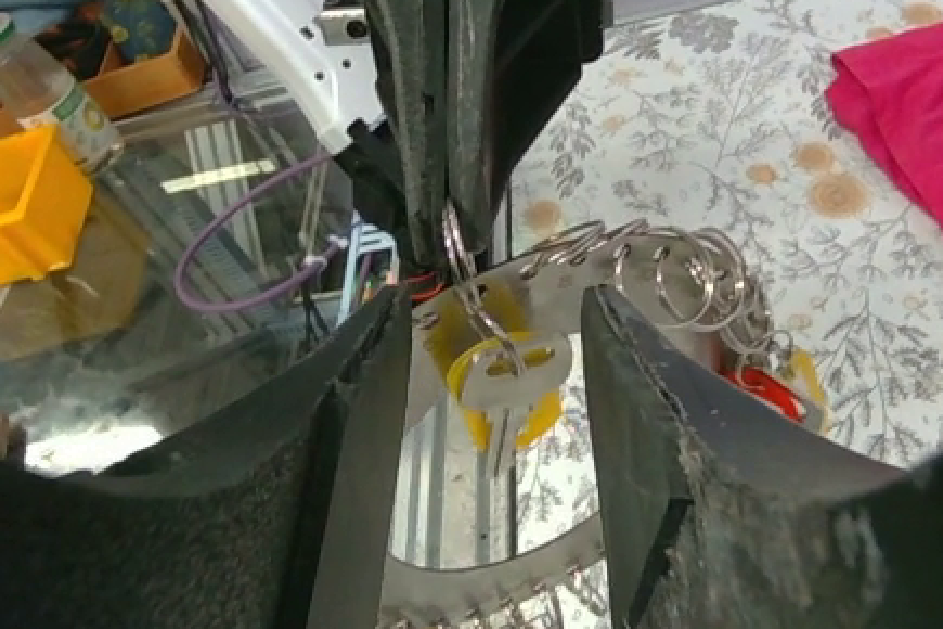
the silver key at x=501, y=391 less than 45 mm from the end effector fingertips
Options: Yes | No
Yes
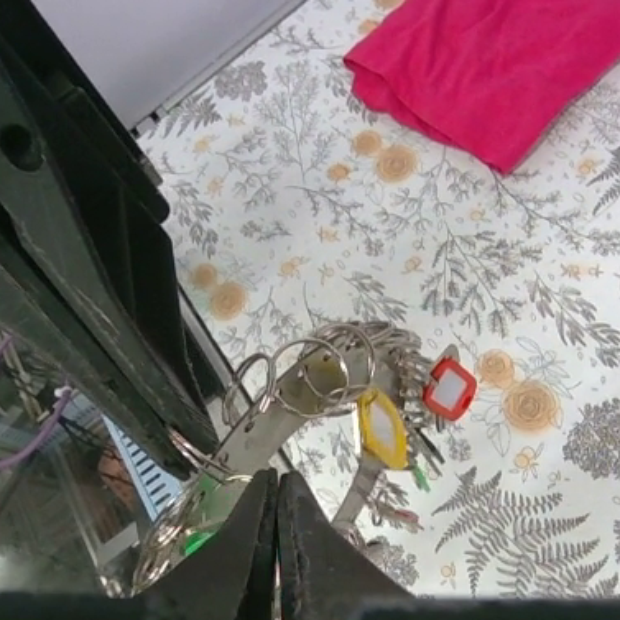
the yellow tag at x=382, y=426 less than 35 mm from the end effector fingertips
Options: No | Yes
No
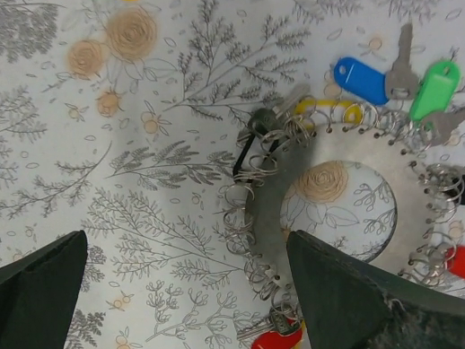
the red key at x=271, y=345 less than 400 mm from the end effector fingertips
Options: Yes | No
Yes
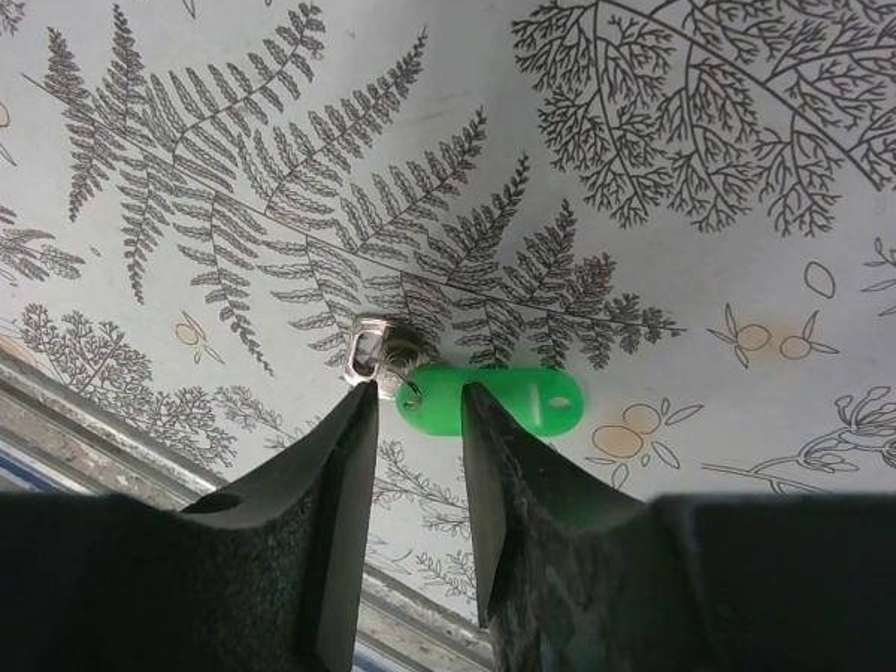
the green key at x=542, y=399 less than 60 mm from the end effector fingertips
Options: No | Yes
Yes
